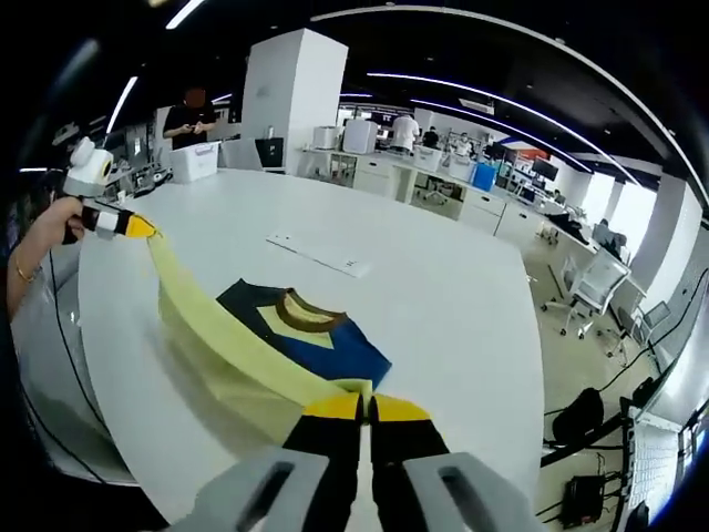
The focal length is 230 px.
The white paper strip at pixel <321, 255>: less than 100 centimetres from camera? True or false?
True
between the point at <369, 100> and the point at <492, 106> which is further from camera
The point at <369, 100>
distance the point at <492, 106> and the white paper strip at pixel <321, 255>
618.1 centimetres
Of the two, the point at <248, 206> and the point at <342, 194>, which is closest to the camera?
The point at <248, 206>
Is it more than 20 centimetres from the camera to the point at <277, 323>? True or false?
True
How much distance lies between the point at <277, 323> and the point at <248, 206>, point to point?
59.7 centimetres
